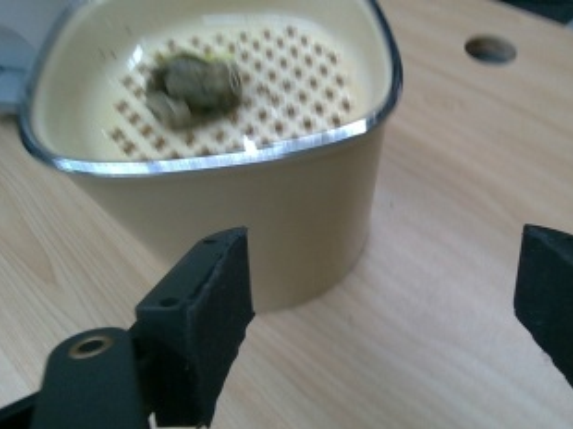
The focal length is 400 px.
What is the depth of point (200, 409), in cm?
6.8
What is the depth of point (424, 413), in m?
0.21
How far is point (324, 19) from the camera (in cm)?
21.0
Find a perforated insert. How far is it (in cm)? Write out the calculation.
Location: (298, 104)
Edges: (114, 104), (348, 77)
Size in pixels = √((348 − 114)² + (104 − 77)²) = 236 px
True size ≈ 10.6 cm
Depth = focal length × true size ÷ size in pixels = 400 × 10.6 ÷ 236 = 18.0 cm
